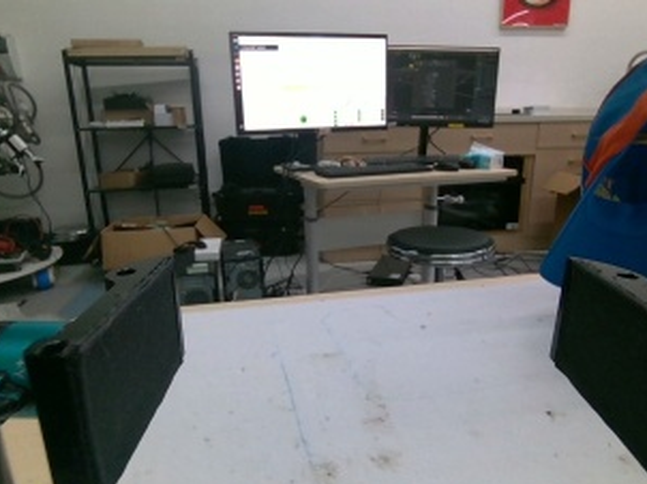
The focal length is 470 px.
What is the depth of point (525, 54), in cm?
319.2
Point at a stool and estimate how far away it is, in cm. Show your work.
Location: (435, 247)
Endpoints: (388, 253), (493, 253)
Size in pixels = 493 - 388 = 105 px
Real size ~ 29.4 cm
Distance = focal length * real size / size in pixels = 470 * 29.4 / 105 = 131.6 cm
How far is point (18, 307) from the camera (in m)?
2.228
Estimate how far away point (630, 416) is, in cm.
7.8
